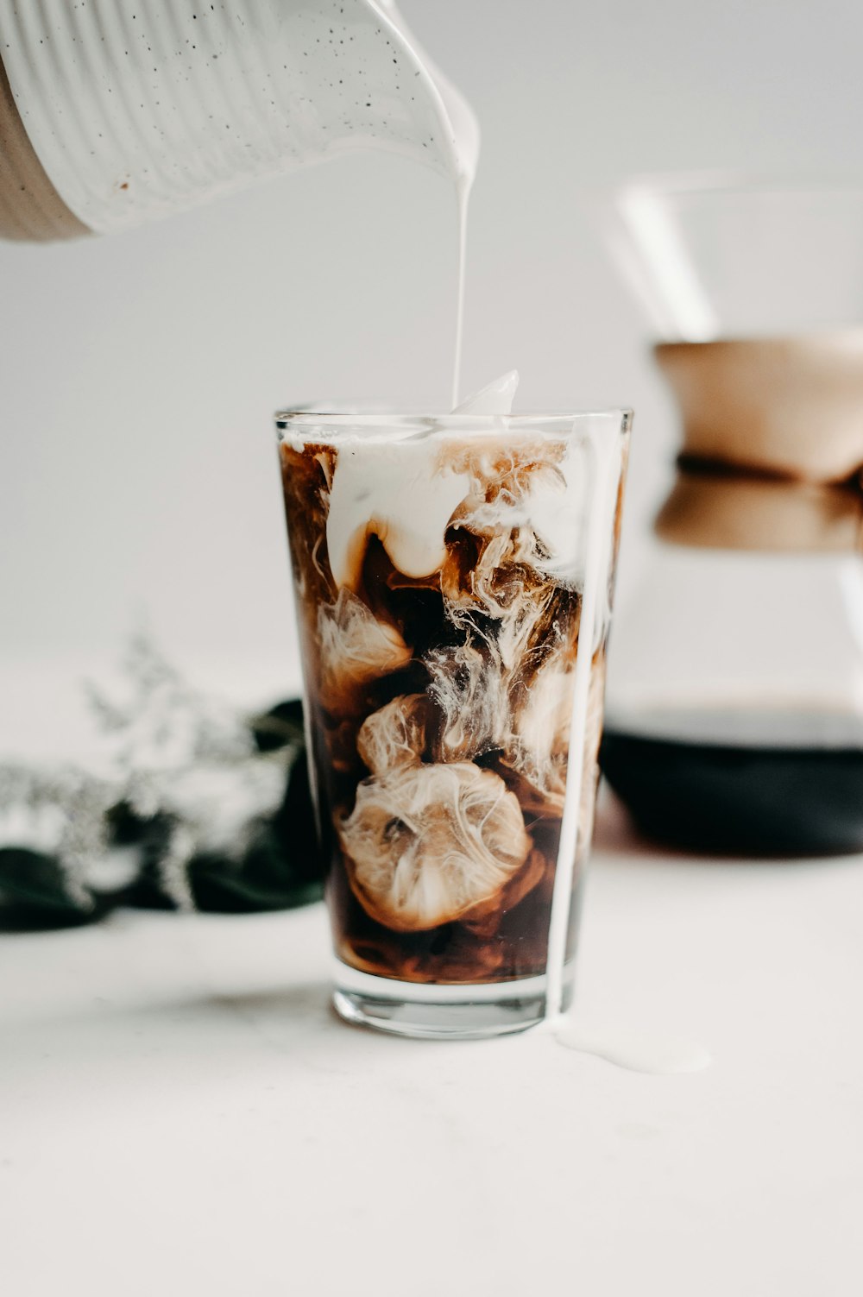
Please report the distance between the lens and the spot at (82, 203). [cm] Use a full sentence.
Answer:
The camera is separated from the spot at (82, 203) by 55.2 cm.
Could you work out the distance between the glass base at pixel (442, 1007) and the glass rim at pixel (444, 419)? [cm] Use a full sentence.
Answer:
The straight-line distance between the glass base at pixel (442, 1007) and the glass rim at pixel (444, 419) is 15.0 cm.
How far from the camera would you say the spot at (475, 644) is? [cm] Use a full sentence.
Answer:
The camera is separated from the spot at (475, 644) by 51.5 cm.
